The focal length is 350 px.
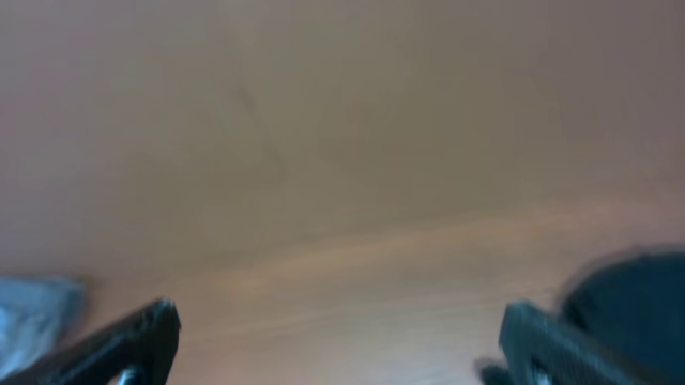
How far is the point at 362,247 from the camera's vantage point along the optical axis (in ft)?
2.000

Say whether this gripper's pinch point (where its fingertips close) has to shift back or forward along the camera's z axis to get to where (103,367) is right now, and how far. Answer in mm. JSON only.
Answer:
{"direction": "back", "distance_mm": 29}

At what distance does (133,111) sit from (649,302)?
0.683 meters

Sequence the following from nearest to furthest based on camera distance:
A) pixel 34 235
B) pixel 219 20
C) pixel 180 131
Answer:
pixel 219 20 < pixel 180 131 < pixel 34 235

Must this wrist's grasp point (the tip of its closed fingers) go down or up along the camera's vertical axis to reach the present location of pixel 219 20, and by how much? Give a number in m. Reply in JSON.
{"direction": "up", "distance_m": 0.223}

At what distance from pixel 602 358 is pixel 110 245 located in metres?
0.711

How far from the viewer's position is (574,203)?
1.887 feet

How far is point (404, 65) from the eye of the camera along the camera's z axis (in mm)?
434

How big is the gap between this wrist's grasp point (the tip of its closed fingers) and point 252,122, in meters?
0.412

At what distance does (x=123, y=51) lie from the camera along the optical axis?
393 mm

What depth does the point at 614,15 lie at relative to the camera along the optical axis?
0.414 m

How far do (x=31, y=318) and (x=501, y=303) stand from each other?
725mm

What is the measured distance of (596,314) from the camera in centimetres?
40.6

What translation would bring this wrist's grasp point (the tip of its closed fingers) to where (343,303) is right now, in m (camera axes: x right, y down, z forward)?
(0.006, 0.138, 0.439)

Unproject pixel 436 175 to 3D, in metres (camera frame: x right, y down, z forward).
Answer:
(0.154, -0.024, 0.554)

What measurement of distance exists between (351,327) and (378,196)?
8.21 inches

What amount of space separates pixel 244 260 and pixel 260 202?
5.93 inches

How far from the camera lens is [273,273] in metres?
0.612

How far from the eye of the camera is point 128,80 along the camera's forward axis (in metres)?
0.416

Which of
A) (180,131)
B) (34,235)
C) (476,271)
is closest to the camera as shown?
(180,131)

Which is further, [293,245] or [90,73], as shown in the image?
[293,245]

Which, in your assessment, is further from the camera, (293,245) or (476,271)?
(293,245)

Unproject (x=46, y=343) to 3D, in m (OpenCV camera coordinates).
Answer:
(-0.467, 0.244, 0.548)

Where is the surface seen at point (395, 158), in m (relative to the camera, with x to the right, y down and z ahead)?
(0.085, -0.049, 0.528)

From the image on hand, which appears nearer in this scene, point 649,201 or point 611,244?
point 611,244

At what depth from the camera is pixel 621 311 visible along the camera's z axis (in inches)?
16.17
